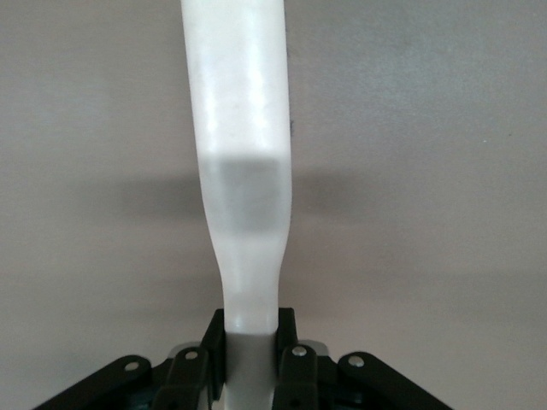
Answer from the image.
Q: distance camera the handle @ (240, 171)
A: Around 125 millimetres.
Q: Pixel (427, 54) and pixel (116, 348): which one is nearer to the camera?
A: Pixel (427, 54).
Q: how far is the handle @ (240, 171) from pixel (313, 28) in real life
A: Around 118 millimetres.
